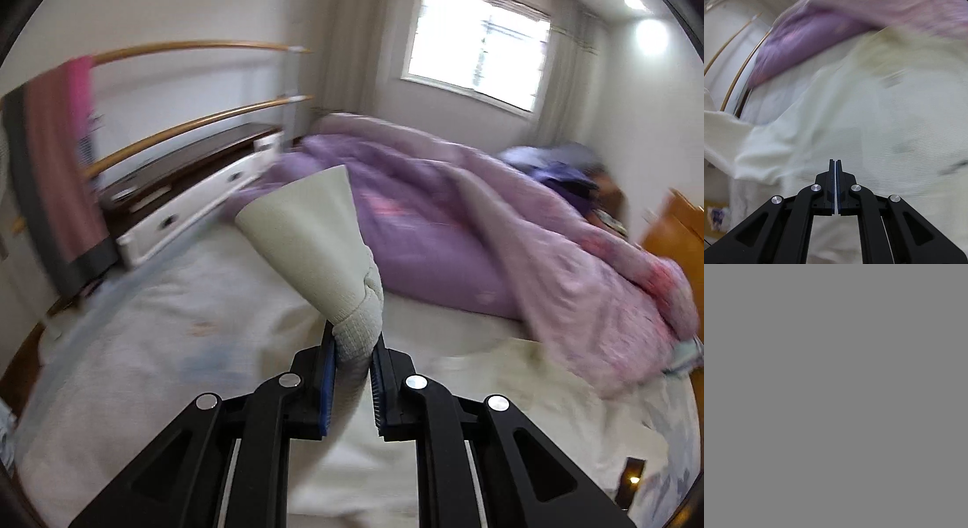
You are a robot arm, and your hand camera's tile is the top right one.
Find the distance between the point at [855, 174] and the camera. Roughly is fine.
=> roughly 21 cm
Find the distance between the large cream knit garment at [904, 126] and the camera. Roughly is fine.
=> roughly 19 cm
Find the distance between the point at [797, 95] and the camera. Roughly is fine.
=> roughly 37 cm
Find the distance between the point at [804, 111] and the camera. Roughly is fine.
=> roughly 33 cm
Find the distance between the point at [787, 101] and the camera. Roughly is fine.
=> roughly 39 cm
Find the distance between the point at [900, 94] and the camera. Roughly is fine.
=> roughly 21 cm
